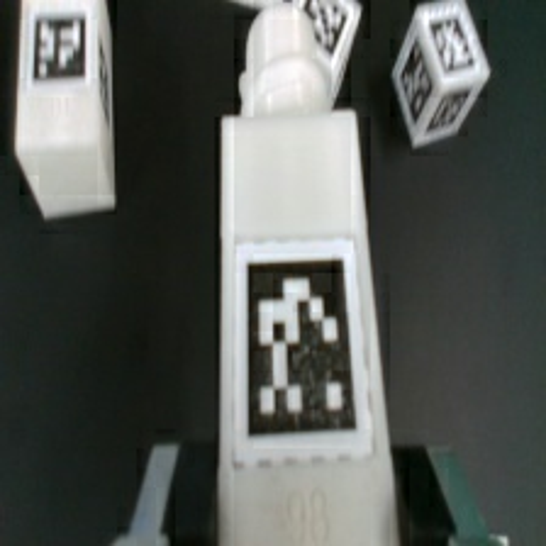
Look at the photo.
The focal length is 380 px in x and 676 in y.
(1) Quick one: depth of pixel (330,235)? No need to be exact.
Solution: 8 centimeters.
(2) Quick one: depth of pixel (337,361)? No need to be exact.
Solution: 8 centimeters.
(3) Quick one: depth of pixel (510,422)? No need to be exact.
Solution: 19 centimeters.
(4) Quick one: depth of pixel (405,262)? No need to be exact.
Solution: 20 centimeters.
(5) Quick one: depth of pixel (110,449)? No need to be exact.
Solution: 16 centimeters.
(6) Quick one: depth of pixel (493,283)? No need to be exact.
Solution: 21 centimeters.
